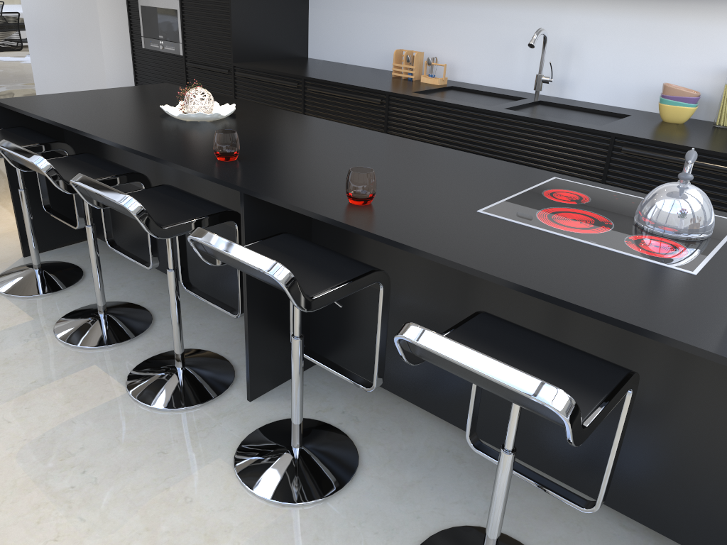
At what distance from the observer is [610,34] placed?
379cm

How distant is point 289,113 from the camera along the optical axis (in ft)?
10.4

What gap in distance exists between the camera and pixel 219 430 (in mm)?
2258

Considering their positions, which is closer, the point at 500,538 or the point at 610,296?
the point at 610,296

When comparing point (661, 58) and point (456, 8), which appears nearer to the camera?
point (661, 58)

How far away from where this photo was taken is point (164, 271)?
10.4 feet

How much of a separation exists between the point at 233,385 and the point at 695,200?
176 centimetres

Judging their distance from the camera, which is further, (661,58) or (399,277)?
(661,58)

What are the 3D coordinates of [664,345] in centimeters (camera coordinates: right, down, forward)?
(78, 19, 164)

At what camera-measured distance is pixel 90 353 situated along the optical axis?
2.66 m

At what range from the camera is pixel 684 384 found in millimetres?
1633

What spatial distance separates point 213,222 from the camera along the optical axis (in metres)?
2.14

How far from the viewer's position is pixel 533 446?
6.59 ft

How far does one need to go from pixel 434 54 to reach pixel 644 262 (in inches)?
132

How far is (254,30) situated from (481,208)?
3575 mm

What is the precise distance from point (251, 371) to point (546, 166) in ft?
6.64

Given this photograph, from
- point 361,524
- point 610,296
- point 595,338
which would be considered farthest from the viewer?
point 361,524

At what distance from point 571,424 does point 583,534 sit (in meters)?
1.01

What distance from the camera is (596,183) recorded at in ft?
7.56

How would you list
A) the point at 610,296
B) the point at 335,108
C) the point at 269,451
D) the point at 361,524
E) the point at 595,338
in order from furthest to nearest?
1. the point at 335,108
2. the point at 269,451
3. the point at 361,524
4. the point at 595,338
5. the point at 610,296

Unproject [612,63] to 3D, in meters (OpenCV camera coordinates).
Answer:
(1.51, -1.27, 3.83)

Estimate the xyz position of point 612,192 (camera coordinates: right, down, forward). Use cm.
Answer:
(87, -28, 220)

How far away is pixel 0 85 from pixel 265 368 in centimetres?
774
